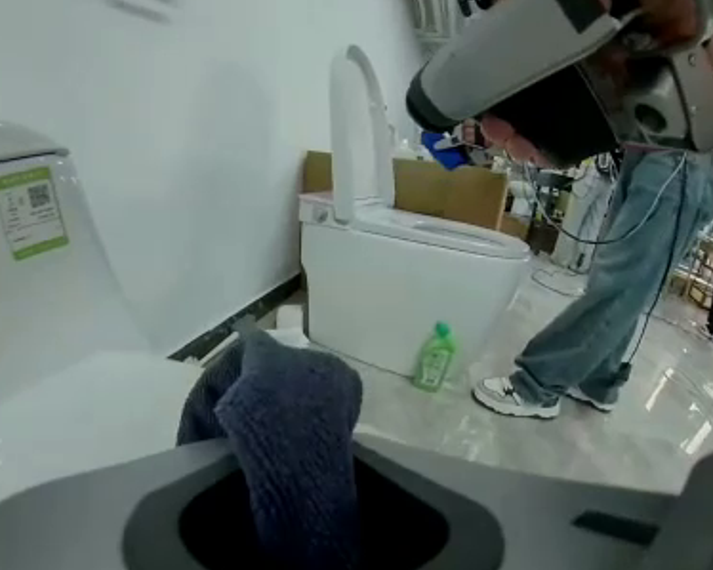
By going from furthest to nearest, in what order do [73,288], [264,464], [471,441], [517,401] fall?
[517,401]
[471,441]
[73,288]
[264,464]

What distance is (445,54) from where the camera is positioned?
82mm

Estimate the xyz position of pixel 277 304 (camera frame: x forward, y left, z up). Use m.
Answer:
(1.201, 0.339, -0.082)

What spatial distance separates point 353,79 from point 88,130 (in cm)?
77.8

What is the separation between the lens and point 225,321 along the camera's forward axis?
89.8cm

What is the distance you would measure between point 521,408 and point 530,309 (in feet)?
3.173

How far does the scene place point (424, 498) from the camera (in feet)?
0.208

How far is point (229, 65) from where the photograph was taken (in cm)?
64.6

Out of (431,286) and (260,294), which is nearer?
(431,286)

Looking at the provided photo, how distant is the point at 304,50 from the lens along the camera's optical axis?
3.188 ft

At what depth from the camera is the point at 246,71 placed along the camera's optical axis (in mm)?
717

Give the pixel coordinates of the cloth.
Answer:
(294,426)

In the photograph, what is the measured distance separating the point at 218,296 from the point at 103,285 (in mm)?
665

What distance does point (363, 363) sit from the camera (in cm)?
93.1

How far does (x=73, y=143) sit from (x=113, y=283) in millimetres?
386

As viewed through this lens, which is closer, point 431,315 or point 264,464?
point 264,464

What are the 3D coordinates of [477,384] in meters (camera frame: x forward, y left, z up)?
(0.844, -0.377, -0.299)

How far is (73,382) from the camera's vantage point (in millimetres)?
126
